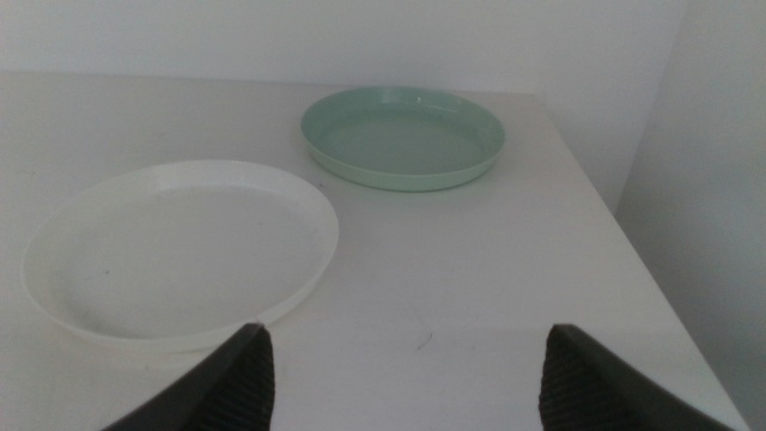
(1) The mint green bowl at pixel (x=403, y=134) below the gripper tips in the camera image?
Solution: No.
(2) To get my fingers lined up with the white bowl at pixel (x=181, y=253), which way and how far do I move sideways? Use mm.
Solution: 144 millimeters to the left.
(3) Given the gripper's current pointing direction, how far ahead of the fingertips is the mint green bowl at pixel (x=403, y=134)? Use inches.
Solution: Approximately 17.0 inches.
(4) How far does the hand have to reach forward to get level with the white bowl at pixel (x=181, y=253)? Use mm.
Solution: It's 233 millimeters.
